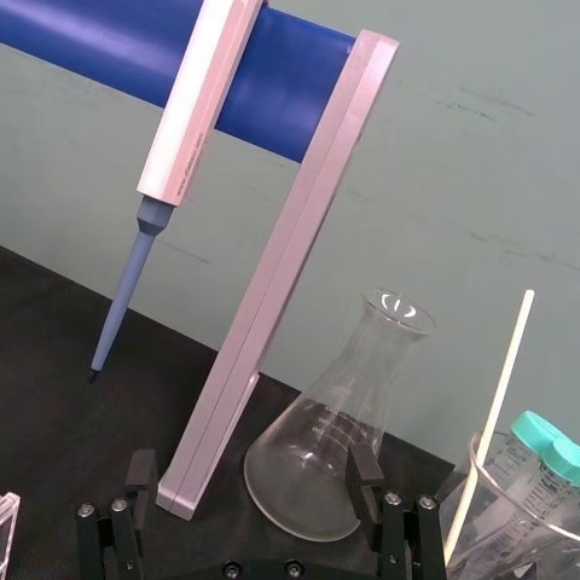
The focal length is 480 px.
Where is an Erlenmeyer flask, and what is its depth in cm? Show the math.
Pixel: (297, 459)
Opposite edges: (286, 529), (379, 290)
Span in pixels = √((379 − 286)² + (529 − 290)²) = 256 px
Actual span ≈ 15.5 cm
Distance from the camera = focal length × actual span ÷ span in pixels = 480 × 15.5 ÷ 256 = 29.1 cm
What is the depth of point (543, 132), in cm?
52.9
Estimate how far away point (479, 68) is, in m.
0.53
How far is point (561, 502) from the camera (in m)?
0.24
